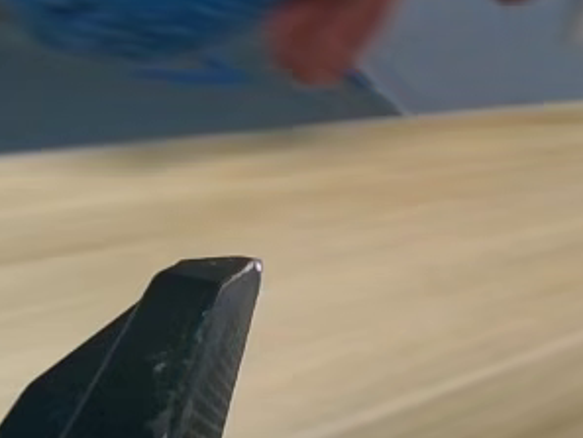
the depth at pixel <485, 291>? 27.2 centimeters
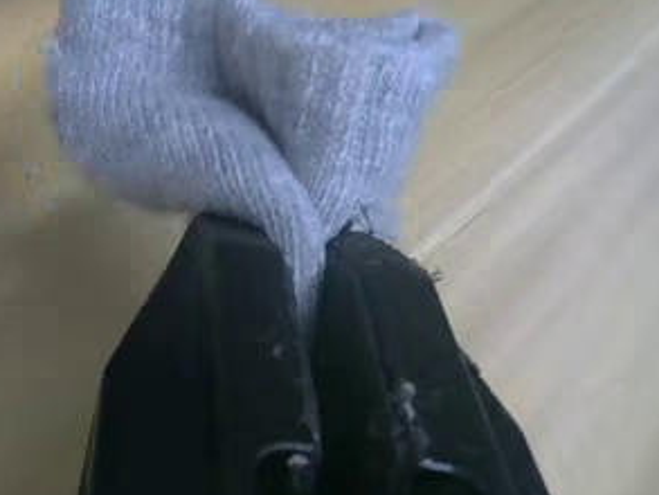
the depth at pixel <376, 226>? 9.3 centimeters
